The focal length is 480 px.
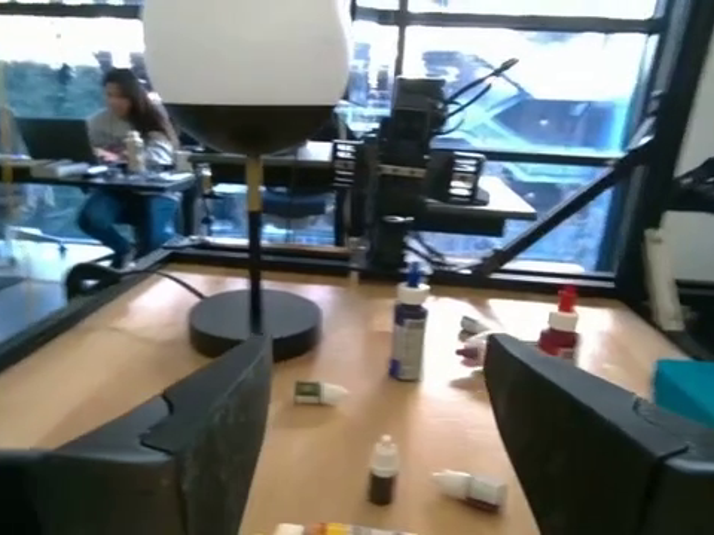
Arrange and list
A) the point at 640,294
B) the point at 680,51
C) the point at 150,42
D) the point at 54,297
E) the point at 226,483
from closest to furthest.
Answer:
the point at 226,483 → the point at 150,42 → the point at 680,51 → the point at 640,294 → the point at 54,297

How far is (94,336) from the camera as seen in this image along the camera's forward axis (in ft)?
1.727

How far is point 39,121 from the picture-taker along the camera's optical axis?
2.057 metres

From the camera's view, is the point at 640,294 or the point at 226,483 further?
the point at 640,294

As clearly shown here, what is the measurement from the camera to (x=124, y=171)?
206.5 centimetres

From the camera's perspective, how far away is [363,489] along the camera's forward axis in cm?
34.4

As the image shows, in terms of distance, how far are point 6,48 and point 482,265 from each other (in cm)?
352.0

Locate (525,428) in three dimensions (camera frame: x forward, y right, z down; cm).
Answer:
(8.9, 3.0, 2.9)

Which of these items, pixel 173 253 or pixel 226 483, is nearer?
pixel 226 483

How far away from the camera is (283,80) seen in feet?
1.356

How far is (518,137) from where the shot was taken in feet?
10.604

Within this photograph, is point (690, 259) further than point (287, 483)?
Yes

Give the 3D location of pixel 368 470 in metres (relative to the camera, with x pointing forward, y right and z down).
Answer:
(0.364, 0.008, 0.154)

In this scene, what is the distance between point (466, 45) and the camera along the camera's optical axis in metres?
3.078

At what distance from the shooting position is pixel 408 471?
0.366 metres

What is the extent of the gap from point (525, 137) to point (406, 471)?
3.215 metres

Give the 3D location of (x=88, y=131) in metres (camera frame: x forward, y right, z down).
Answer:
(2.060, -1.193, -0.605)

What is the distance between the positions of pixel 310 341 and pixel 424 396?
0.138 meters

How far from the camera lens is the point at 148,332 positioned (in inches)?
21.55

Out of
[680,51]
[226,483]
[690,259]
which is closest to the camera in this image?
[226,483]

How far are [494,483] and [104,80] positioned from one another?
239.5cm

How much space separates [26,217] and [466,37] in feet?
10.505

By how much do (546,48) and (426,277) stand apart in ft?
9.395
